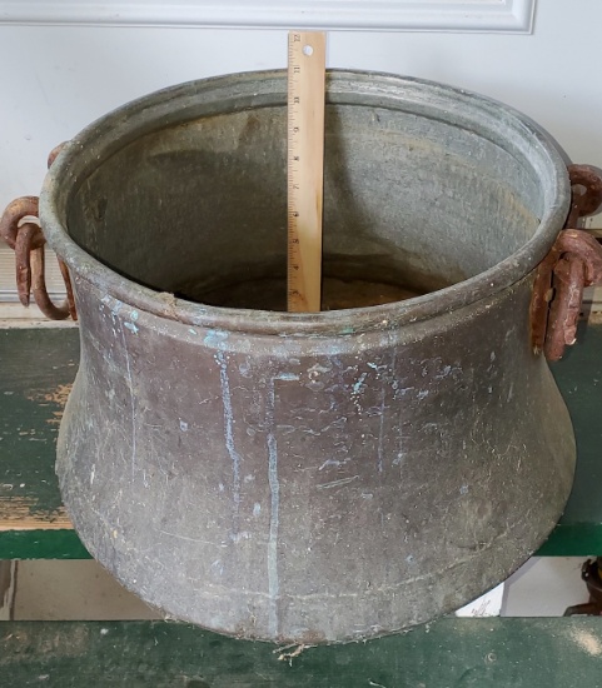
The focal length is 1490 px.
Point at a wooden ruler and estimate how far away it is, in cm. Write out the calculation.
Position in the image: (304, 169)
Edge pixels: (304, 312), (307, 31)
Span in pixels = sqrt((307 - 304)^2 + (312 - 31)^2) = 281 px
Physical span ≈ 24.0 cm
Depth = focal length * physical span / span in pixels = 1490 * 24.0 / 281 = 127.3 cm
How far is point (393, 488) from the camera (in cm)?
106.9
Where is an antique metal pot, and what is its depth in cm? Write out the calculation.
Position in the image: (326, 397)
Edge pixels: (280, 71), (331, 637)
Span in pixels = sqrt((331 - 280)^2 + (637 - 71)^2) = 568 px
Physical span ≈ 41.9 cm
Depth = focal length * physical span / span in pixels = 1490 * 41.9 / 568 = 109.9 cm
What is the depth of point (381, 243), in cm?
134.3
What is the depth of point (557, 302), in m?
1.10
